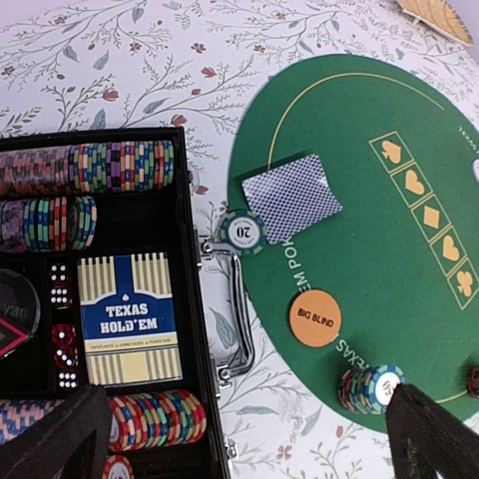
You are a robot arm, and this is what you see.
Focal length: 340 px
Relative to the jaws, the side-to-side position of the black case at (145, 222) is 7.9 cm to the left.
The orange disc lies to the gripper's right.
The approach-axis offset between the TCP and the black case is 16.9 cm.
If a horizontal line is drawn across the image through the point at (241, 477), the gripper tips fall above it.
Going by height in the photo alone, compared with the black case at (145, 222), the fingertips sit lower.
